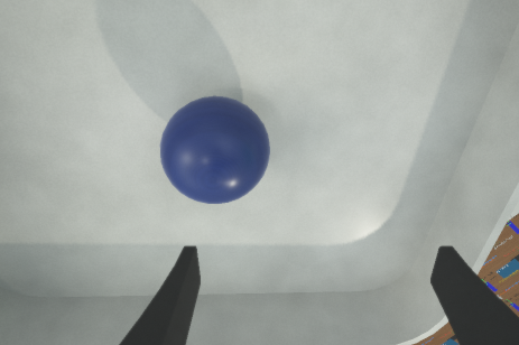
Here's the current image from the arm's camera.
the ball @ [214, 150] vertical displacement from gripper boresight, wrist camera: Up 11 mm.
the ball @ [214, 150] horizontal side vs hand: Left.
the spot at pixel [37, 121] horizontal side vs hand: Left.
vertical fingertip jog to the tray @ [280, 10] in wrist frame: Up 53 mm.
the tray @ [280, 10] left-right offset relative to the gripper: Left 9 mm.
